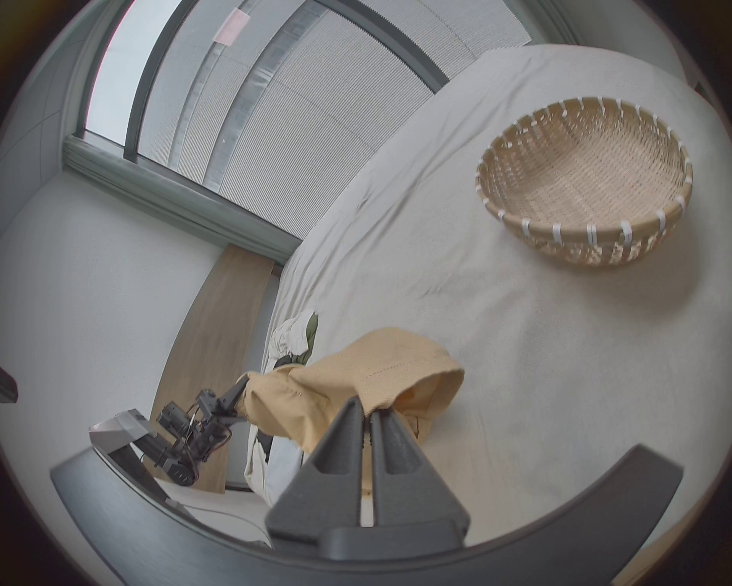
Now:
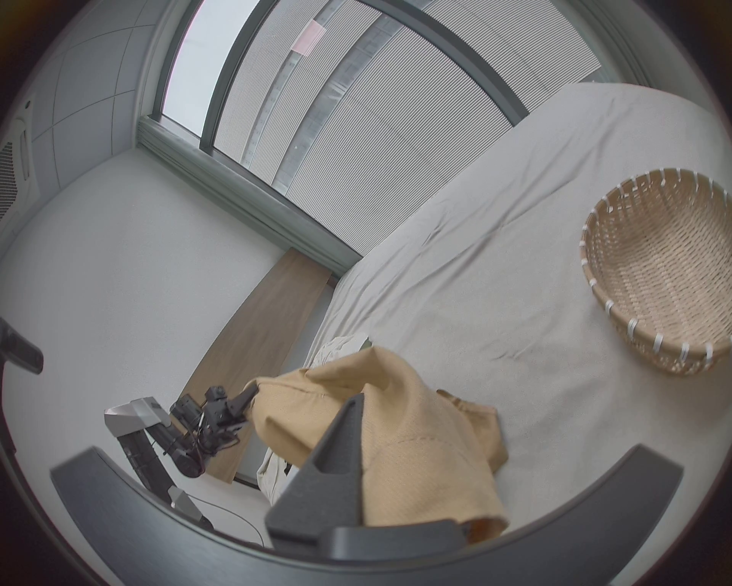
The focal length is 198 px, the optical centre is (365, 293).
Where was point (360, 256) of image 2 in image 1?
[300, 240]
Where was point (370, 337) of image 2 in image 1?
[316, 311]
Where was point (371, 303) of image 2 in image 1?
[314, 280]
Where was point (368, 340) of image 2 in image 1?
[314, 314]
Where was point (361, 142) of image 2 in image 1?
[286, 125]
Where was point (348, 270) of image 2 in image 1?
[290, 256]
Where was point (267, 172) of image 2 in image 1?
[196, 171]
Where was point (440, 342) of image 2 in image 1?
[374, 296]
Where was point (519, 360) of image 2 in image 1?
[441, 292]
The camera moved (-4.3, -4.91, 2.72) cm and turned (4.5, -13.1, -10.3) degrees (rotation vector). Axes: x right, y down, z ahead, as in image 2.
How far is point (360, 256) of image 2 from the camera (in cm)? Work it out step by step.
Same point in image 1: (300, 240)
Lens distortion: small
Without the rotation = (300, 240) rotated by (-4.5, 13.1, 10.3) degrees = (356, 252)
Disparity in x = 356 - 360 = -4 px, too small to triangulate
Estimated depth: about 148.2 cm
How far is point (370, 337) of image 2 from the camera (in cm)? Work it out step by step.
Same point in image 1: (316, 311)
Lens distortion: small
Without the rotation = (316, 311) rotated by (-4.5, 13.1, 10.3) degrees = (358, 321)
Disparity in y = 321 - 337 = -16 px
Pixels from centre = 321 - 293 = 28 px
Depth = (focal length * move down - pixels from centre * move ahead) / disparity = (198 * (-4.91) - 28 * 2.72) / (-16) = (-972.18 - 76.16) / (-16) = -1048.34 / (-16) = 65.5 cm
